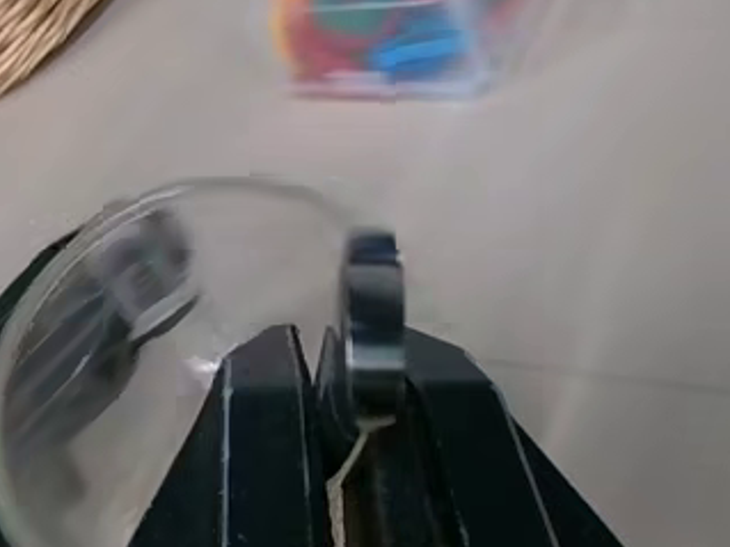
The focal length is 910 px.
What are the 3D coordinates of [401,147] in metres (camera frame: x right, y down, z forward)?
(0.014, -0.051, 0.374)

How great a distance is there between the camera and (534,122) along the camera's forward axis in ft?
1.16

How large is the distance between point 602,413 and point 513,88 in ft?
0.48

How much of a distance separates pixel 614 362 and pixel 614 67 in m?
0.13

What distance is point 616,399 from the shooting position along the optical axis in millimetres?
276

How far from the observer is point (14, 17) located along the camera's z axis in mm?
503

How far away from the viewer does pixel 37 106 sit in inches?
20.07

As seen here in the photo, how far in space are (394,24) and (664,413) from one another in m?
0.18

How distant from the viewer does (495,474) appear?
69 millimetres

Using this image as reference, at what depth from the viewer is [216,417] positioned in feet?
0.24

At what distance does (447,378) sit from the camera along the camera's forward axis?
0.08 m

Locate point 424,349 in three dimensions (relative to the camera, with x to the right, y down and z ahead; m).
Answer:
(0.005, 0.007, 0.085)

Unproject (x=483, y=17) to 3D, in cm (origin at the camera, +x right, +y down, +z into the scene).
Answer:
(4.5, -9.9, 36.0)

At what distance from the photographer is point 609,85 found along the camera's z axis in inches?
13.84

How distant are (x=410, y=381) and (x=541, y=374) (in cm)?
21.8

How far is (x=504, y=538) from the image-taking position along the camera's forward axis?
0.212ft
